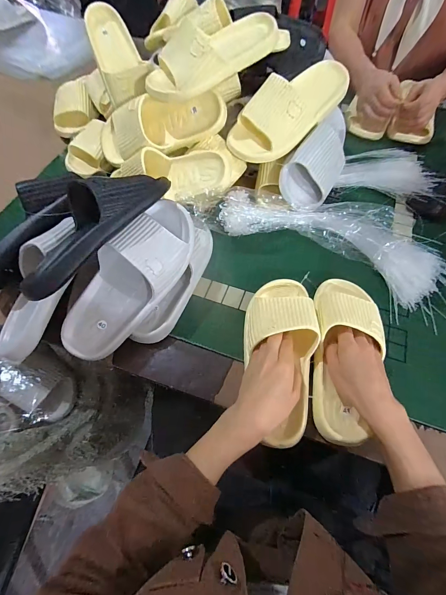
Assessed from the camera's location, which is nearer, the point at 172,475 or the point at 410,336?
the point at 172,475

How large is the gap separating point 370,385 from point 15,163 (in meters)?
0.875

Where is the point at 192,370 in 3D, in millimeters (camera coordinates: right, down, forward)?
(-46, 114, 429)

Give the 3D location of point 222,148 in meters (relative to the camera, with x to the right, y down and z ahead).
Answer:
(-0.001, -0.280, 0.565)

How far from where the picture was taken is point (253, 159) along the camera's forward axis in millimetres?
559

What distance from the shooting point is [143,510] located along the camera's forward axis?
281 mm

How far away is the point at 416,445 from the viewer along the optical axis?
12.06 inches

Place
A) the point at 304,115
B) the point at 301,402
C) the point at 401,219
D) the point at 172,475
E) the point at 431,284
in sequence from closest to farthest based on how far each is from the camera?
the point at 172,475 → the point at 301,402 → the point at 431,284 → the point at 304,115 → the point at 401,219

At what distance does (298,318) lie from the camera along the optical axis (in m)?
0.401

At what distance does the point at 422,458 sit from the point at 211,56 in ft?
2.134

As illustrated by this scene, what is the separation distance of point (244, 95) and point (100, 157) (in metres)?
0.322

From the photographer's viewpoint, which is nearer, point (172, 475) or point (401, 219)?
point (172, 475)

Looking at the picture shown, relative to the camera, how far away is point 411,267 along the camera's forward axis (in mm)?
491

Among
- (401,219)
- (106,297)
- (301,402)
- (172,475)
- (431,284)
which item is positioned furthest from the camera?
(401,219)

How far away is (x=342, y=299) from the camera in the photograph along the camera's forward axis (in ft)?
1.483

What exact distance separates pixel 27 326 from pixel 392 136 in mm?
866

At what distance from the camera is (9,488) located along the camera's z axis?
0.484 meters

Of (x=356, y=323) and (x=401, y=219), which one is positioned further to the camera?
(x=401, y=219)

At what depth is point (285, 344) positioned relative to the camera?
0.386 metres

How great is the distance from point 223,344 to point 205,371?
51mm

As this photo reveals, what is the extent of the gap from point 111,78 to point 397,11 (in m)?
0.757

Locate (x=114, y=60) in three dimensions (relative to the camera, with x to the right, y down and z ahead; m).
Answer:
(-0.224, -0.486, 0.636)

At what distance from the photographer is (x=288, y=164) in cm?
55.5
